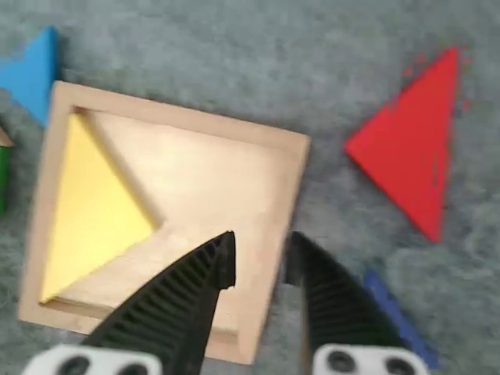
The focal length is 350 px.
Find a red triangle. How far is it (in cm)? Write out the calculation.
Position in the image: (418, 156)
Endpoints: (352, 134), (449, 145)
Span in pixels = sqrt((449 - 352)**2 + (145 - 134)**2) = 98 px
Physical span ~ 4.8 cm
Distance = focal length * physical span / span in pixels = 350 * 4.8 / 98 = 17.1 cm
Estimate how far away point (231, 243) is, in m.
0.122
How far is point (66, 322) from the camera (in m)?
0.189
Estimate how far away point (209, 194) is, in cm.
18.5
